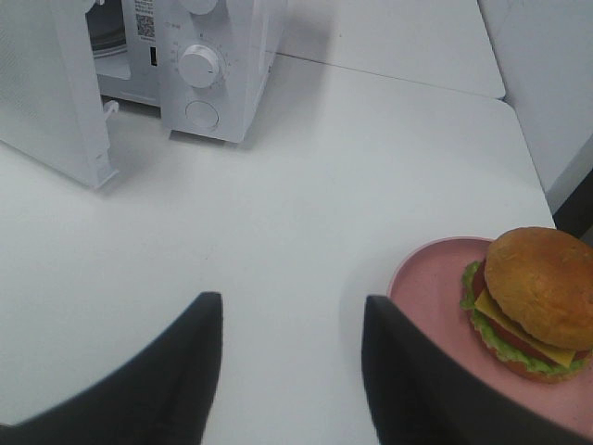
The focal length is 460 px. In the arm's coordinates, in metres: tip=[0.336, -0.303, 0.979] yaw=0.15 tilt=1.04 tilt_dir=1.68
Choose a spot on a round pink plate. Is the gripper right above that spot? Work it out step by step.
Round pink plate: pixel (430, 286)
Where the gripper would land: below the picture
Error right in the picture ≈ 0.151 m
Error up in the picture ≈ 0.156 m
Picture right, in the arm's axes = (cos(yaw), sin(yaw)) = (cos(0.15), sin(0.15)) = (0.989, 0.149)
Picture up, in the arm's axes = (-sin(yaw), cos(yaw)) = (-0.149, 0.989)
Move = error right · picture right + error up · picture up = 0.151 · (0.989, 0.149) + 0.156 · (-0.149, 0.989) = (0.126, 0.177) m
Goal = tip + move = (0.336, -0.303) + (0.126, 0.177) = (0.462, -0.126) m
Length of the move = √(0.126² + 0.177²) = 0.217 m
Lined up (within 0.02 m)? 0.217 ≥ 0.02, so no
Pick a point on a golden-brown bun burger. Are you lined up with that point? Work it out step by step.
Golden-brown bun burger: pixel (537, 297)
Where the gripper would land: below the picture
Error right in the picture ≈ 0.207 m
Error up in the picture ≈ 0.116 m
Picture right, in the arm's axes = (cos(yaw), sin(yaw)) = (cos(0.15), sin(0.15)) = (0.989, 0.149)
Picture up, in the arm's axes = (-sin(yaw), cos(yaw)) = (-0.149, 0.989)
Move = error right · picture right + error up · picture up = 0.207 · (0.989, 0.149) + 0.116 · (-0.149, 0.989) = (0.187, 0.146) m
Goal = tip + move = (0.336, -0.303) + (0.187, 0.146) = (0.523, -0.157) m
Length of the move = √(0.187² + 0.146²) = 0.237 m
Lined up (within 0.02 m)? 0.237 ≥ 0.02, so no
